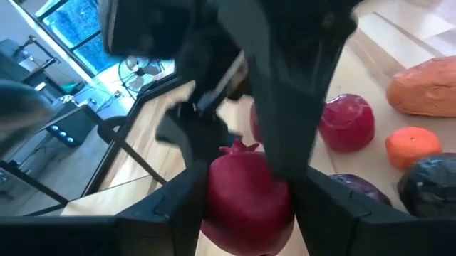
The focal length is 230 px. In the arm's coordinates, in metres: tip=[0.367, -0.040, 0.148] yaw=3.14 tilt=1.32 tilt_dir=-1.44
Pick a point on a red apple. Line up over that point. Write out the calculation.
Red apple: at (347, 123)
Going straight down, the gripper lands at: (250, 170)
Error right in the picture ≈ 0.075 m
Error up in the picture ≈ 0.126 m
Picture right, in the arm's axes = (cos(yaw), sin(yaw)) = (cos(3.14), sin(3.14)) = (-1.000, 0.002)
Picture up, in the arm's axes = (-sin(yaw), cos(yaw)) = (-0.002, -1.000)
Move = error right × picture right + error up × picture up = 0.075 × (-1.000, 0.002) + 0.126 × (-0.002, -1.000) = (-0.075, -0.126) m
Goal = tip + move = (0.367, -0.040) + (-0.075, -0.126) = (0.292, -0.166) m
Distance to move = √((-0.075)² + (-0.126)²) = 0.147 m
Lined up already (within 0.02 m)? 0.147 ≥ 0.02, so no
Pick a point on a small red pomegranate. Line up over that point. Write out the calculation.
Small red pomegranate: at (249, 216)
Going straight down, the gripper lands at: (250, 170)
Error right in the picture ≈ 0.000 m
Error up in the picture ≈ -0.027 m
Picture right, in the arm's axes = (cos(yaw), sin(yaw)) = (cos(3.14), sin(3.14)) = (-1.000, 0.002)
Picture up, in the arm's axes = (-sin(yaw), cos(yaw)) = (-0.002, -1.000)
Move = error right × picture right + error up × picture up = 0.000 × (-1.000, 0.002) + (-0.027) × (-0.002, -1.000) = (0.000, 0.027) m
Goal = tip + move = (0.367, -0.040) + (0.000, 0.027) = (0.367, -0.013) m
Distance to move = √(0.000² + 0.027²) = 0.027 m
Lined up already (within 0.02 m)? 0.027 ≥ 0.02, so no
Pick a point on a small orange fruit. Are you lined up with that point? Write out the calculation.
Small orange fruit: at (412, 143)
Going straight down, the gripper lands at: (250, 170)
Error right in the picture ≈ 0.115 m
Error up in the picture ≈ 0.087 m
Picture right, in the arm's axes = (cos(yaw), sin(yaw)) = (cos(3.14), sin(3.14)) = (-1.000, 0.002)
Picture up, in the arm's axes = (-sin(yaw), cos(yaw)) = (-0.002, -1.000)
Move = error right × picture right + error up × picture up = 0.115 × (-1.000, 0.002) + 0.087 × (-0.002, -1.000) = (-0.115, -0.087) m
Goal = tip + move = (0.367, -0.040) + (-0.115, -0.087) = (0.252, -0.127) m
Distance to move = √((-0.115)² + (-0.087)²) = 0.144 m
Lined up (within 0.02 m)? 0.144 ≥ 0.02, so no
